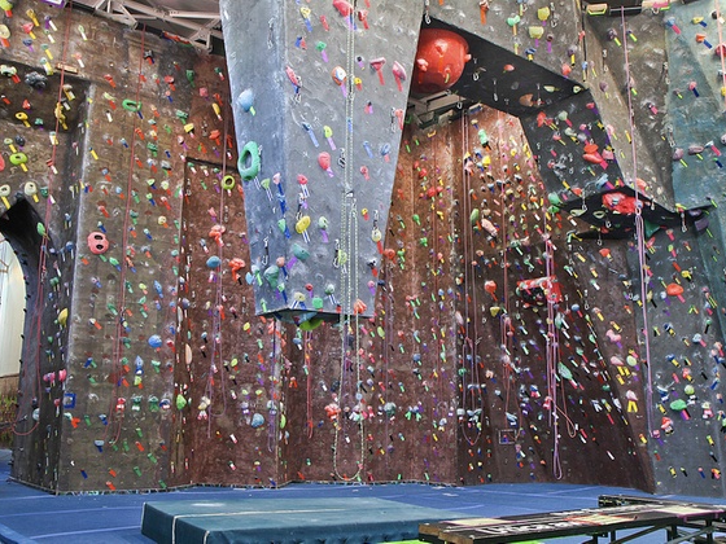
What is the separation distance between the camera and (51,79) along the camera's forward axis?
6.72m

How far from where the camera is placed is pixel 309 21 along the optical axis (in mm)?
3975

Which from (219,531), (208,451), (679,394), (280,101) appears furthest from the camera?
(208,451)

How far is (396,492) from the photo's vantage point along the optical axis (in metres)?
6.91

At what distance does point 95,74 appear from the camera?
22.7 ft

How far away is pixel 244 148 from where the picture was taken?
4.10 m

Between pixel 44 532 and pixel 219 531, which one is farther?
pixel 44 532

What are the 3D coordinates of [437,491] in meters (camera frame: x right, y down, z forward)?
(0.77, 2.28, 7.15)

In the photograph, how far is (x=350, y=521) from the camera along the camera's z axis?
3.65 meters

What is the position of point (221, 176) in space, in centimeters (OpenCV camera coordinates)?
(-159, -107, 784)

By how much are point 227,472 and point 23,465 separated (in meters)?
2.04

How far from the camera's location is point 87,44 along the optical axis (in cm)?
691

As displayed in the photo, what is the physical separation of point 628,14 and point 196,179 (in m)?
4.70

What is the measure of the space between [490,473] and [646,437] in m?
2.11

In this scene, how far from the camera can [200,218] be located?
25.1 feet

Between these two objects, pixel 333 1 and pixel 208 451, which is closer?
pixel 333 1

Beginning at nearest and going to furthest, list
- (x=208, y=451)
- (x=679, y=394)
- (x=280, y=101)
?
(x=280, y=101), (x=679, y=394), (x=208, y=451)

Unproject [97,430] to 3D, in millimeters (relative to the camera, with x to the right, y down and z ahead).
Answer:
(-2451, 1470, 6488)

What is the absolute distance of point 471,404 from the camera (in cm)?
825

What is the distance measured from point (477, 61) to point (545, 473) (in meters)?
4.96

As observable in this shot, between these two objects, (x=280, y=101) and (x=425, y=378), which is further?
(x=425, y=378)

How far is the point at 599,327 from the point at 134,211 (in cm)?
481

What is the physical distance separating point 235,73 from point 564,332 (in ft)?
15.7
